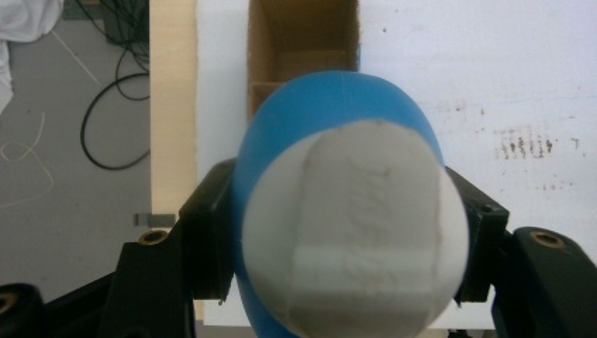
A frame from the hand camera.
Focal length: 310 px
Question: Given the point at (501,158) and the point at (179,48), return the one closer to the camera.
Answer: the point at (501,158)

Question: between the point at (413,20) and the point at (44,96) which is further from camera
Answer: the point at (44,96)

Question: Compute the norm of the vector from the point at (501,158) to the point at (57,28).
Answer: 162.9 centimeters

Question: Calculate the distance from the point at (413,20) to the point at (179,48).
Answer: 35.2 centimeters

Question: What depth would a depth sensor at the camera report for the point at (57,28)?
Answer: 125.3 centimeters

Question: Let me know the depth of the point at (16,196).
Answer: 124.2 centimeters

